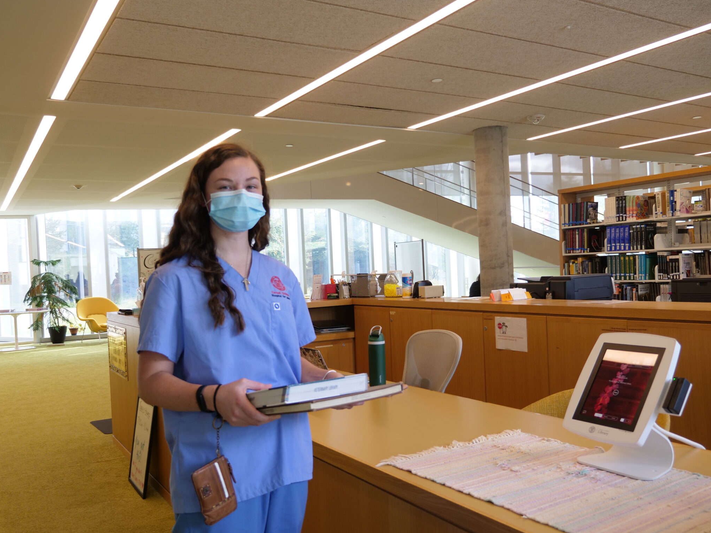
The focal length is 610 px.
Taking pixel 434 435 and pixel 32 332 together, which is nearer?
pixel 434 435

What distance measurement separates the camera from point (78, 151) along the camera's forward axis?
23.8 feet

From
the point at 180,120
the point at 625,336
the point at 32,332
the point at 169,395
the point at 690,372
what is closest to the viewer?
the point at 169,395

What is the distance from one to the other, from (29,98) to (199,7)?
2345mm

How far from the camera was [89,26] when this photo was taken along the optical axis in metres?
3.84

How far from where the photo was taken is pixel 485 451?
5.45 ft

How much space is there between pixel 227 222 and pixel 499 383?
3554 mm

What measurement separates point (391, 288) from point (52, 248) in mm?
10352

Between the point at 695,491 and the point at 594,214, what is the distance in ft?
24.9

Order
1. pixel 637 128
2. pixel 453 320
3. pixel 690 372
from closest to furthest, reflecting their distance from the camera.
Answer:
pixel 690 372
pixel 453 320
pixel 637 128

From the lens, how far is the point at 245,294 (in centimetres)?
144

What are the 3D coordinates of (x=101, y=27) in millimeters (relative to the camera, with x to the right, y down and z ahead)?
(-1621, -1527, 3861)

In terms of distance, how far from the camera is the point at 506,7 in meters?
4.02

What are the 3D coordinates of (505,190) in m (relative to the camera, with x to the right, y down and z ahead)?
(1.83, -0.93, 7.56)

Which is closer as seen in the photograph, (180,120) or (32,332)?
(180,120)

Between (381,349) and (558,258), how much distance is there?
9783 mm

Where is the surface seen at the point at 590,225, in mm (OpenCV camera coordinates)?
(3170, -555, 8387)

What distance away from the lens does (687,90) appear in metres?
6.34

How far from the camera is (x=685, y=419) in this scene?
3.45 metres

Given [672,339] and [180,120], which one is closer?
[672,339]

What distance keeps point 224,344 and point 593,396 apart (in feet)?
2.95

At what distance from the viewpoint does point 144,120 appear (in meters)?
6.06

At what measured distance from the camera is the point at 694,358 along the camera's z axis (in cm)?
337
